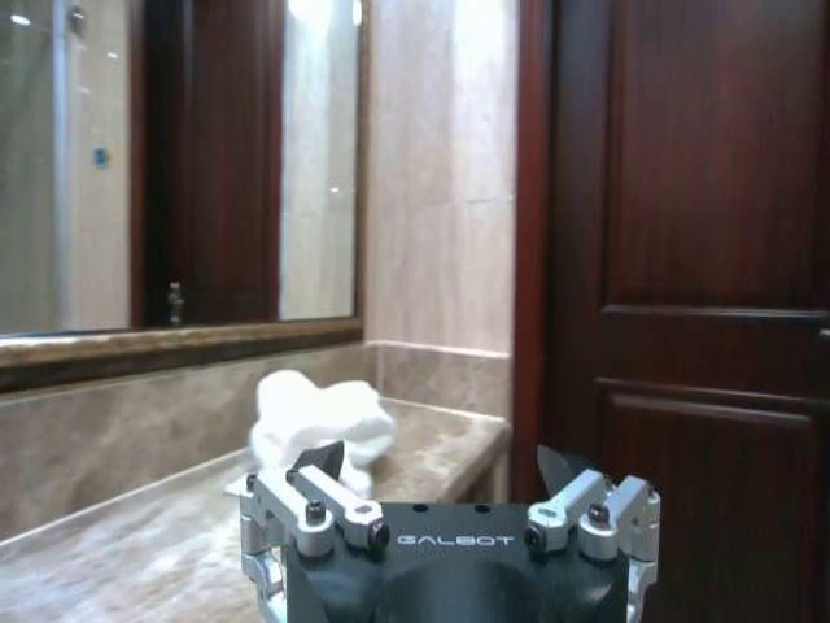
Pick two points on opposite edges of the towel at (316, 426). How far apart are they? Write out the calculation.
Actual span: about 21.7 cm
Endpoints: (257, 411), (389, 446)
Apparent span = sqrt((389 - 257)^2 + (446 - 411)^2) = 137 px
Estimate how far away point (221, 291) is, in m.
1.529
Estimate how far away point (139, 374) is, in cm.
59.2
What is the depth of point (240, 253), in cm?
148.7
